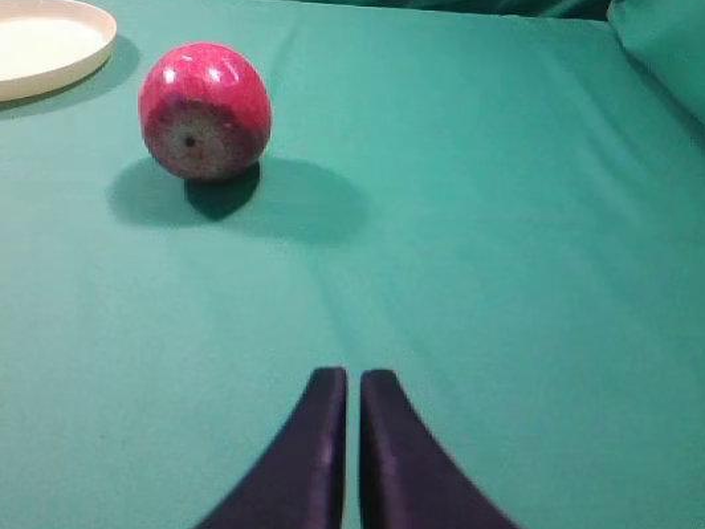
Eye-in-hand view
**Question:** 4 inches wide hole, the apple located at (203, 110) pass or not
**Answer:** yes

**Question:** depth of the plate located at (12, 49)
**Answer:** 21.8 inches

